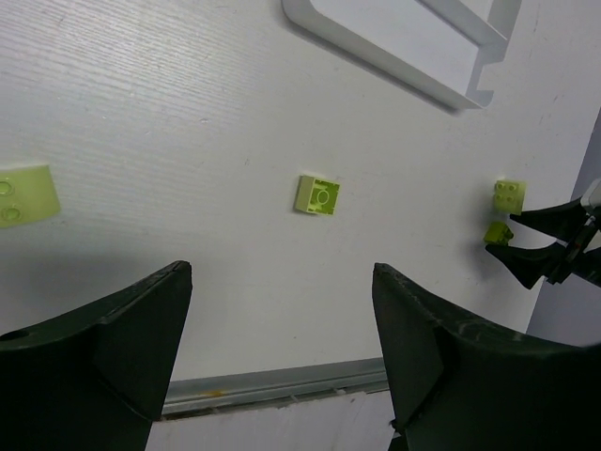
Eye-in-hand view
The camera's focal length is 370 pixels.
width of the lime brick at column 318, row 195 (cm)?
3.9
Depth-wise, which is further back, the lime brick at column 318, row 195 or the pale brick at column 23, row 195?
lime brick
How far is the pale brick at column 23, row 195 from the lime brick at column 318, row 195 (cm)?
22.2
